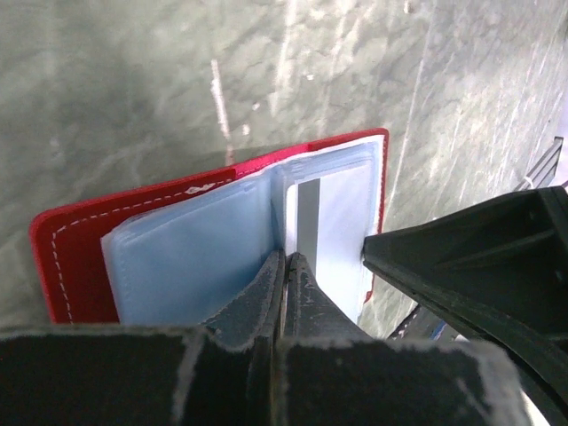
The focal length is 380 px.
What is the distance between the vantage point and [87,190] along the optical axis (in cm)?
10.3

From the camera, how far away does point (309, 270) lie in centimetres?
12.1

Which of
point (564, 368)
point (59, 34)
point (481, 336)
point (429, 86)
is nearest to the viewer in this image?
point (59, 34)

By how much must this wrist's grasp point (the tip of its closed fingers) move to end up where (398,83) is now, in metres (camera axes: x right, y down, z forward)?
(0.056, -0.085, 0.046)

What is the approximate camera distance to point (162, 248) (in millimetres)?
115

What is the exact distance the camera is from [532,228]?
15.3 centimetres

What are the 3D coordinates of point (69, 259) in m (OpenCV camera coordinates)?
(-0.056, 0.012, 0.102)

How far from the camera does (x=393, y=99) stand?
0.197m

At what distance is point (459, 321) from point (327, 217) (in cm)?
6.9

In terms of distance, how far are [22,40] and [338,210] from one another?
11.7 cm

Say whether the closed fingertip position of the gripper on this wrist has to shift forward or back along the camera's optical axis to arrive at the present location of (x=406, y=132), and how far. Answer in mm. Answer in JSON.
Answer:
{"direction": "forward", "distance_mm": 67}

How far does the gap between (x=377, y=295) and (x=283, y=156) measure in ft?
0.468

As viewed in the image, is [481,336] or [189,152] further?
[481,336]

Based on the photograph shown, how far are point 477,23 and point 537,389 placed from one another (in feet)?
0.729

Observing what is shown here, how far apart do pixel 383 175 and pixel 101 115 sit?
151mm

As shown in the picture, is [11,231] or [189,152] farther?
[189,152]

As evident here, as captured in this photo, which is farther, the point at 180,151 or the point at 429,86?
the point at 429,86

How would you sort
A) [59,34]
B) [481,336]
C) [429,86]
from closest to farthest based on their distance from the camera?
[59,34], [481,336], [429,86]

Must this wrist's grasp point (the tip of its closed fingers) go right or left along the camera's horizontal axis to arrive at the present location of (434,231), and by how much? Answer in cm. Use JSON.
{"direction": "right", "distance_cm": 6.6}

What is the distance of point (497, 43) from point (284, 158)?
0.234m

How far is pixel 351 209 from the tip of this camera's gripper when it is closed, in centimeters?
3.9

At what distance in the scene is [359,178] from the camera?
168 mm

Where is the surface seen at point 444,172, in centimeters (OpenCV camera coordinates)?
(11.8, -3.0, 27.6)

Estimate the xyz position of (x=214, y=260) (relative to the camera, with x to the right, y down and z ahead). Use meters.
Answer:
(-0.023, 0.016, 0.130)

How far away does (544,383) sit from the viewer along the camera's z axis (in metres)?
0.129

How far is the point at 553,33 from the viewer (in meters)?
0.387

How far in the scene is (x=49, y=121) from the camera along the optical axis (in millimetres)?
92
